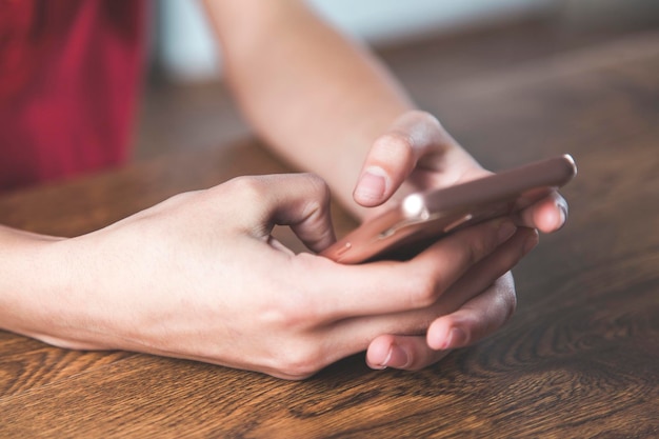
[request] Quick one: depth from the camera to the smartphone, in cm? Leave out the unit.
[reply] 54.2
